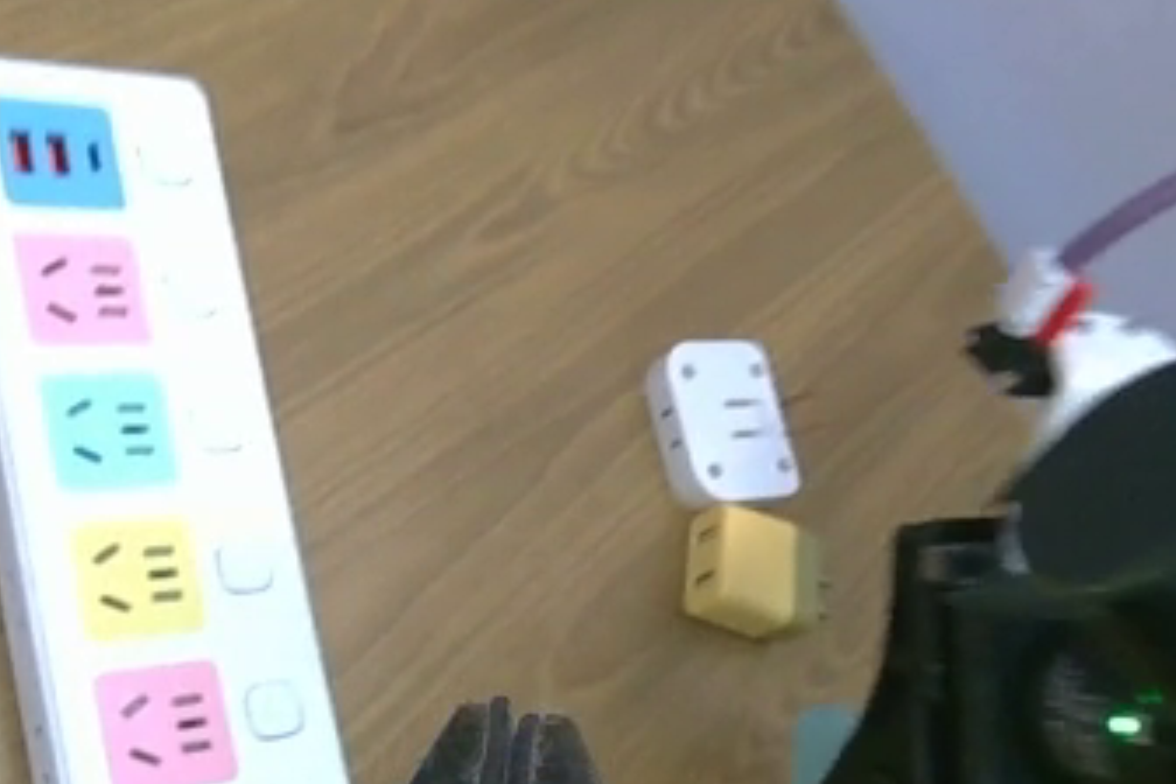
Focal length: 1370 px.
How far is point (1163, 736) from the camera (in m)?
0.308
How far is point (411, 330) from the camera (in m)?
0.475
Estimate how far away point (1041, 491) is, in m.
0.275
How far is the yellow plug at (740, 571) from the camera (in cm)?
52.4
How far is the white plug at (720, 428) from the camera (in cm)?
53.1
